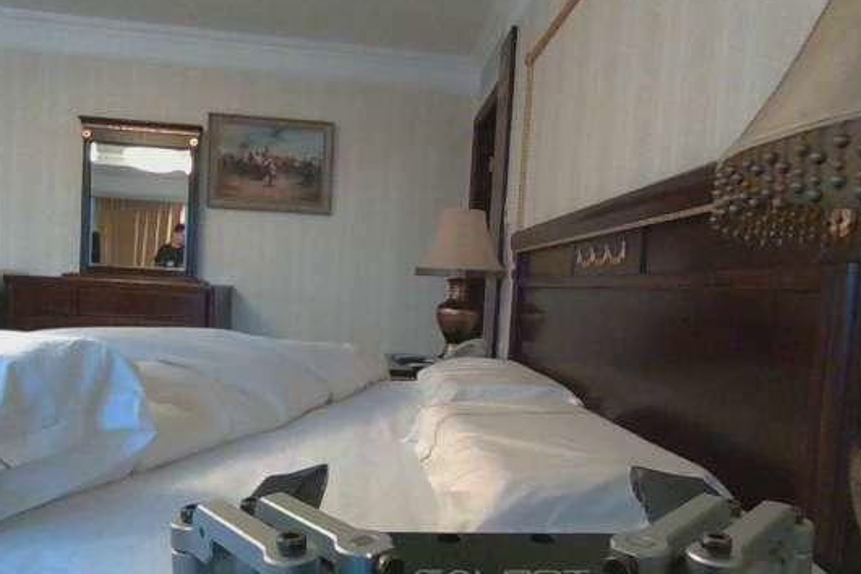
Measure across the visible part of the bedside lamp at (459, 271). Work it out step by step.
Actual size ≈ 52.6 cm
Opposite edges: (441, 218), (478, 325)
Size in the image = √((478 − 441)² + (325 − 218)²) = 113 px
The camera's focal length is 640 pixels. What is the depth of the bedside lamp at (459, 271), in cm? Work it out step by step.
Depth = focal length × actual size ÷ size in the image = 640 × 52.6 ÷ 113 = 297.9 cm
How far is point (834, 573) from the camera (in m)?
0.768
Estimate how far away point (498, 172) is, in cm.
320.9
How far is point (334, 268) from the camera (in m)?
4.165
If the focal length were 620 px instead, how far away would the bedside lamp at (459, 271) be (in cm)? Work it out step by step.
Depth = focal length × actual size ÷ size in the image = 620 × 52.6 ÷ 113 = 288.6 cm
